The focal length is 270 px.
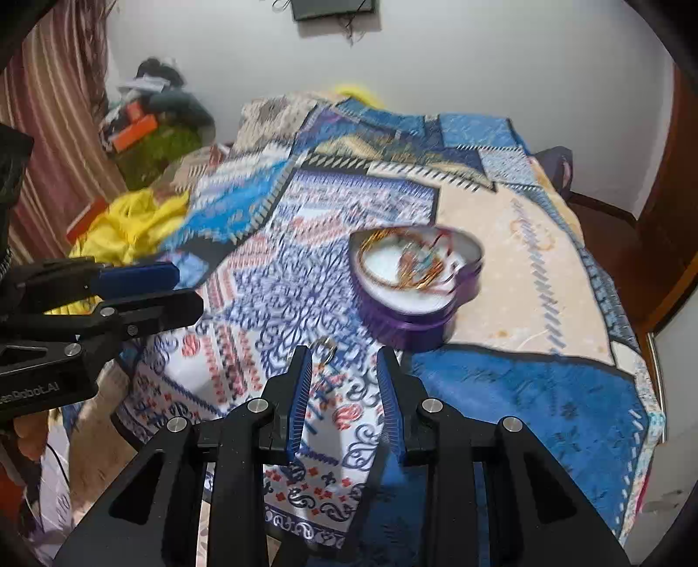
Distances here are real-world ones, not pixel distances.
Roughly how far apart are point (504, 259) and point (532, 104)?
1412 mm

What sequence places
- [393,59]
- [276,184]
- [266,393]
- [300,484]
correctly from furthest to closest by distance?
1. [393,59]
2. [276,184]
3. [300,484]
4. [266,393]

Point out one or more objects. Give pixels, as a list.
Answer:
- ring (325, 345)

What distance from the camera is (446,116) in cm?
61.2

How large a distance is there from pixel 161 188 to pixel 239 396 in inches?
44.65

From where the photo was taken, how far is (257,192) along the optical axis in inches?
11.55

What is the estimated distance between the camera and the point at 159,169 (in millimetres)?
1203

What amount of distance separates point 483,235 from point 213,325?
0.241 m

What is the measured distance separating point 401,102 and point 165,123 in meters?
1.345

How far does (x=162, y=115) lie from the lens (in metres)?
1.070

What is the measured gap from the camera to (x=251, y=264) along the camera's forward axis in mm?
230

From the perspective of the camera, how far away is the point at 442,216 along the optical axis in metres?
0.255

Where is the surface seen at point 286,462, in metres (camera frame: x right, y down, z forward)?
(-0.015, 0.049, 0.064)

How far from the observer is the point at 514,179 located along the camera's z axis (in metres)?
0.438

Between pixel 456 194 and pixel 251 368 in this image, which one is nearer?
pixel 251 368

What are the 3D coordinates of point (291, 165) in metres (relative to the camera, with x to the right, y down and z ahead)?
(-0.061, -0.153, 0.309)

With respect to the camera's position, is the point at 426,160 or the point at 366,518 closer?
the point at 366,518

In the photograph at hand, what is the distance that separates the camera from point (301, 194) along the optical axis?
29.0 cm
